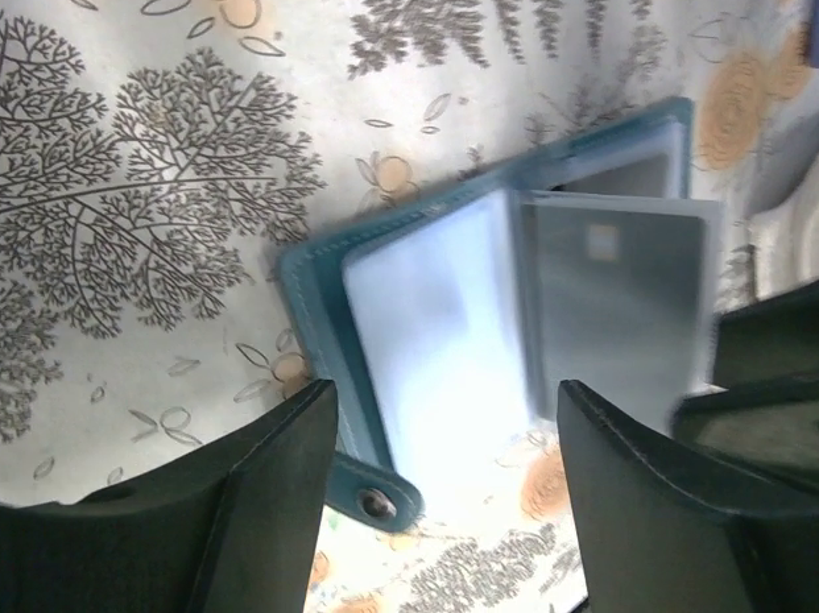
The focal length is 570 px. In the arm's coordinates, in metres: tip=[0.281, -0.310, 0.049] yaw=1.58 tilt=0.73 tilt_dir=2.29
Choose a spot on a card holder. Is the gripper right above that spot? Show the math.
Card holder: at (642, 141)
Going straight down, the gripper lands at: (404, 349)
Offset right in the image ≈ 0.094 m
Offset up in the image ≈ 0.053 m
Image right, in the arm's axes = (cos(yaw), sin(yaw)) = (cos(1.58), sin(1.58)) = (-0.009, 1.000)
Image up, in the arm's axes = (-sin(yaw), cos(yaw)) = (-1.000, -0.009)
Move = offset right × image right + offset up × image up = 0.094 × (-0.009, 1.000) + 0.053 × (-1.000, -0.009) = (-0.054, 0.094) m
New position = tip + move = (0.281, -0.310) + (-0.054, 0.094) = (0.227, -0.216) m
Length of the move = √((-0.054)² + 0.094²) = 0.108 m
Lined up (within 0.02 m)? 0.108 ≥ 0.02, so no
